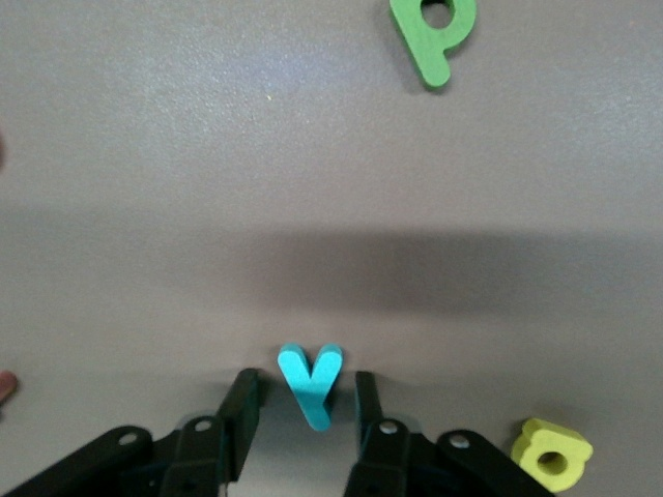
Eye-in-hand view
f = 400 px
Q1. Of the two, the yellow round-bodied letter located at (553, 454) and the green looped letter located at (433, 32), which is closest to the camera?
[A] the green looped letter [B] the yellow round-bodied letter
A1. [A] the green looped letter

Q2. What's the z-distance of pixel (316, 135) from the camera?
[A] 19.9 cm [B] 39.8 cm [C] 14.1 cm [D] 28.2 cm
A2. [C] 14.1 cm

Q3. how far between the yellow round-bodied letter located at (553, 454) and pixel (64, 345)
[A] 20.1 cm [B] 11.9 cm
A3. [A] 20.1 cm

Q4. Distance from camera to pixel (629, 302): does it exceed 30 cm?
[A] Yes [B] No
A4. [B] No

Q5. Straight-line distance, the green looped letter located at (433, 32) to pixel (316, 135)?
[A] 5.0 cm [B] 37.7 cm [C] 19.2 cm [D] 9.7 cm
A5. [A] 5.0 cm

